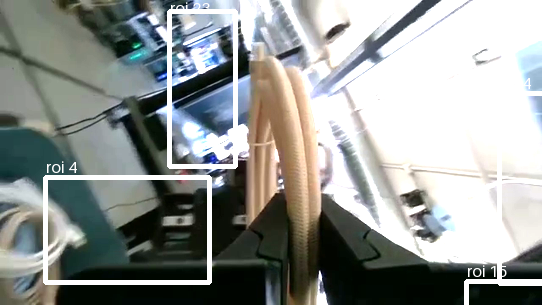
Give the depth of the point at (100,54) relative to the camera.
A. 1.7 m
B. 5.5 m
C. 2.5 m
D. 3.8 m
D. 3.8 m
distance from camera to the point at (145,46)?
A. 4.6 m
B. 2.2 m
A. 4.6 m
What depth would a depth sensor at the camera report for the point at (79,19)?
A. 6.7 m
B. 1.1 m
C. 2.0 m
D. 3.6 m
D. 3.6 m
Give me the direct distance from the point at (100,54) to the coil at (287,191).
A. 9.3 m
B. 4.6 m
B. 4.6 m
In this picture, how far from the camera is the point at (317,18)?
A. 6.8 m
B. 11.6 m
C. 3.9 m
C. 3.9 m
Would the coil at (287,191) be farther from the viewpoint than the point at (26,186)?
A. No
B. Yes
A. No
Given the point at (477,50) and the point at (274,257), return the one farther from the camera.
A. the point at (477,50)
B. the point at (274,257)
A. the point at (477,50)
